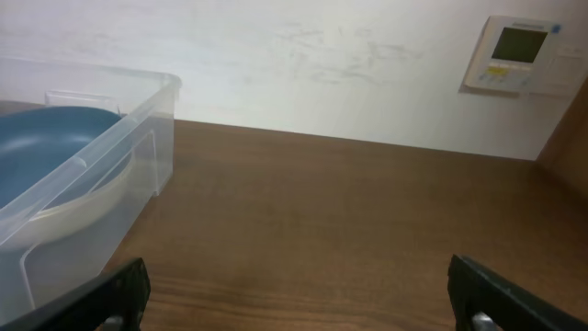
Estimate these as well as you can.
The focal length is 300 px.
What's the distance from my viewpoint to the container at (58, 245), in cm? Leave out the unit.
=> 20.6
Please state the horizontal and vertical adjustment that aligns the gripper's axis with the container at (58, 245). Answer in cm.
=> 16.3 left and 6.5 down
